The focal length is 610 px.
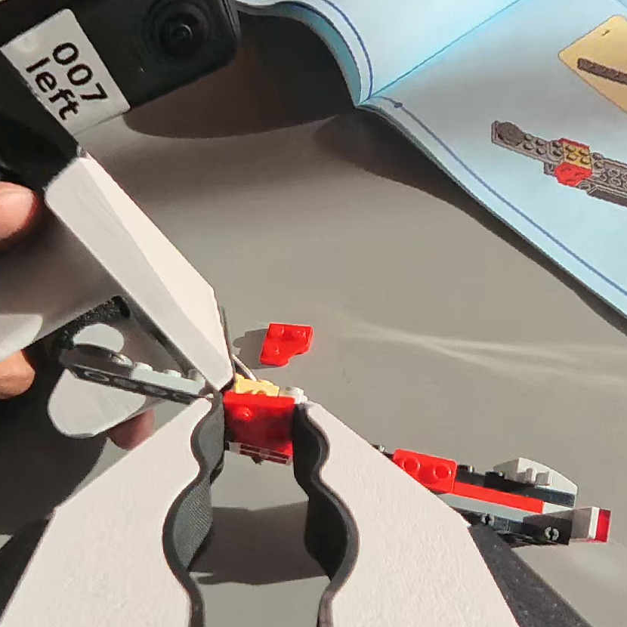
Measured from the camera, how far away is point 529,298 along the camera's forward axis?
0.226 m

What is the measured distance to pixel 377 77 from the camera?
0.944 feet

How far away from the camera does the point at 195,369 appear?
0.480 feet

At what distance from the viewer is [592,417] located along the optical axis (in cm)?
19.5

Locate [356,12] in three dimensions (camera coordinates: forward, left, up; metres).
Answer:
(0.284, -0.016, 0.114)

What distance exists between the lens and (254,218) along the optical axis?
266 millimetres

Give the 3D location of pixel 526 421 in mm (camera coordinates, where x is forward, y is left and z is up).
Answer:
(197, -68, -36)

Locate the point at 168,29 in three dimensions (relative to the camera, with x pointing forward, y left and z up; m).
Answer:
(0.239, 0.052, 0.094)

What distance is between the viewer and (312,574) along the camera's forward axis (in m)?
0.174

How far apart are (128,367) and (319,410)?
62 mm

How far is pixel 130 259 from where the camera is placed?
144 mm

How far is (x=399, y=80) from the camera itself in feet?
0.971

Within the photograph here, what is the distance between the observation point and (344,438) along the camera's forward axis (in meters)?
0.117
